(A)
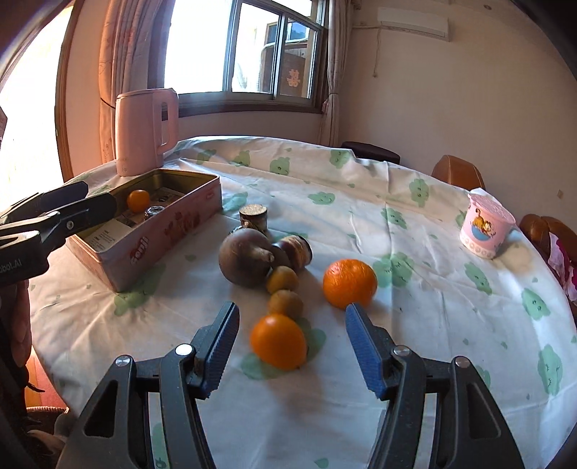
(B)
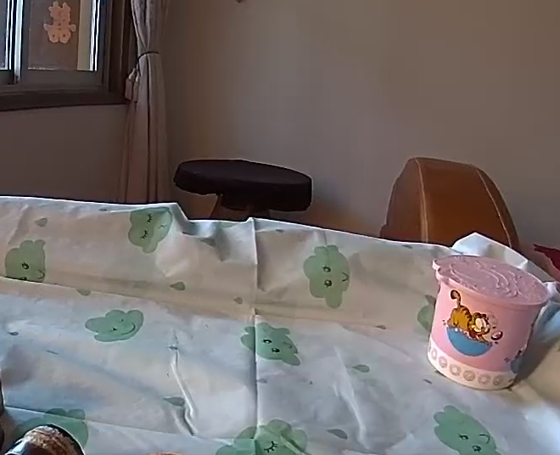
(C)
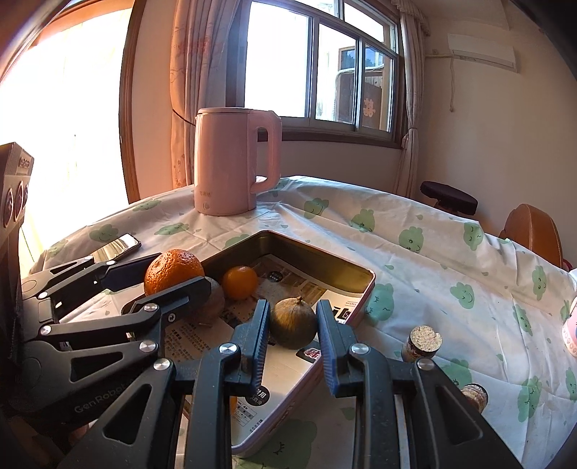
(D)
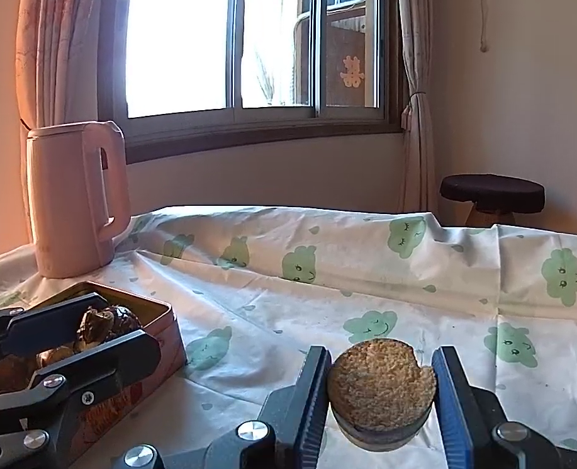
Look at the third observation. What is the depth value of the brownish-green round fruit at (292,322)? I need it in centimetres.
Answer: 10.4 centimeters
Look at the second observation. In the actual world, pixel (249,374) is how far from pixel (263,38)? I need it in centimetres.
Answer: 240.0 centimeters
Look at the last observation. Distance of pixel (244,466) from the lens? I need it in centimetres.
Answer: 6.8 centimeters
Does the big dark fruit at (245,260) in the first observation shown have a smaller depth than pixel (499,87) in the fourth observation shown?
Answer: yes
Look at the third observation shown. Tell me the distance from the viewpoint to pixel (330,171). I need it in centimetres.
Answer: 153.1 centimeters
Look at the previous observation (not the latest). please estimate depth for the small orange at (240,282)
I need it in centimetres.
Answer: 21.6 centimeters
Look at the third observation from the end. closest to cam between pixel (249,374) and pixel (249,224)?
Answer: pixel (249,374)
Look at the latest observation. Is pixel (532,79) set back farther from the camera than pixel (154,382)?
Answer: yes
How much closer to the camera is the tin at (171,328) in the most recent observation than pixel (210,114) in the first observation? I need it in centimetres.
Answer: 89.1 centimeters
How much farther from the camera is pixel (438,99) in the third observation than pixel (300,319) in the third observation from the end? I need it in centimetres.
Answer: 110.0 centimeters
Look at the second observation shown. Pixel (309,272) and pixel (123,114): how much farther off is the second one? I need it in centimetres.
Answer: 191.4 centimeters
